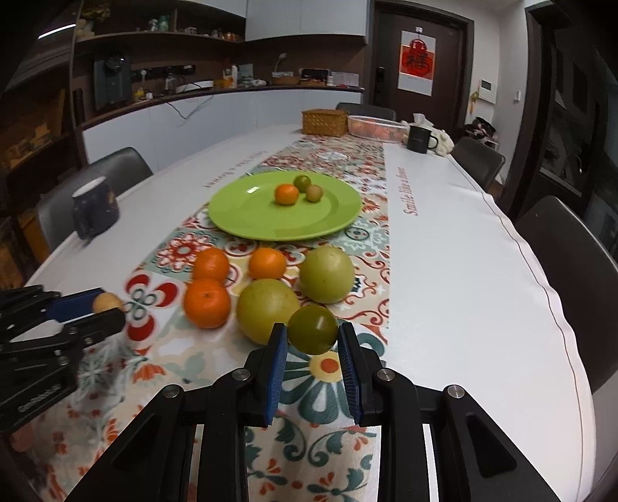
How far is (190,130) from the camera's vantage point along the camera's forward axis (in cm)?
109.0

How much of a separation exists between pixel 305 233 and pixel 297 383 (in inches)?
6.13

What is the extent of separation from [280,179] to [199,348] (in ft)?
1.023

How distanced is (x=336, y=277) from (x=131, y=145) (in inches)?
46.00

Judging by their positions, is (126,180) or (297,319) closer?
(297,319)

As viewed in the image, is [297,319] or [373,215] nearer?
[297,319]

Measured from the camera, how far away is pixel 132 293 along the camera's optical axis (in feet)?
0.671

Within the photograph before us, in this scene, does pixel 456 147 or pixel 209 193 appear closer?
pixel 209 193

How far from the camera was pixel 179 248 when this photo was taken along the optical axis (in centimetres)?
26.5

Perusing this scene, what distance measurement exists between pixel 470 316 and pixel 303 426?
7.40 inches

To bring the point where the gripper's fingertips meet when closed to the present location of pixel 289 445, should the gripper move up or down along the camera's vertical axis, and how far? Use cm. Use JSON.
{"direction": "down", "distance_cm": 7.7}

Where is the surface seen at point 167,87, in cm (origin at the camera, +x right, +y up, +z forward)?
(-99.6, 122.8, 105.2)

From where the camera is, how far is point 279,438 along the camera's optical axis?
123mm

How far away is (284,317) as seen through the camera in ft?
0.501

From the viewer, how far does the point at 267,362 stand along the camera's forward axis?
8.1 cm

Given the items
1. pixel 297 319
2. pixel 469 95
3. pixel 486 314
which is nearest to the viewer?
pixel 297 319

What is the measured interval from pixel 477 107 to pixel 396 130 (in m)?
1.599

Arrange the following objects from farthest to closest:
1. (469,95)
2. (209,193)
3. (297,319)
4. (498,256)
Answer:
(469,95), (209,193), (498,256), (297,319)

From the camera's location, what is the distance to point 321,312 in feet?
0.405

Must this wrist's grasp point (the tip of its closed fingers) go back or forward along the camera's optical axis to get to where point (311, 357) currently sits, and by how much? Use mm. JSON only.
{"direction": "forward", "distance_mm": 41}

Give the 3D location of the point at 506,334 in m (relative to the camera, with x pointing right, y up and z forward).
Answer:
(0.203, -0.072, 0.180)

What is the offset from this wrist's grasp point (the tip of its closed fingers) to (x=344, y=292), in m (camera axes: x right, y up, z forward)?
(0.025, 0.015, 0.065)

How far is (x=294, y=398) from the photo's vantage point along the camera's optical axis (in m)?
0.144

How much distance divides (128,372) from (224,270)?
130mm

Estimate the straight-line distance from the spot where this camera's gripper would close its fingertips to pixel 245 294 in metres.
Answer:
0.058

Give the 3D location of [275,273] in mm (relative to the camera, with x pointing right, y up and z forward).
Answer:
(-33, -7, 215)

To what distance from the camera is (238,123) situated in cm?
152.3
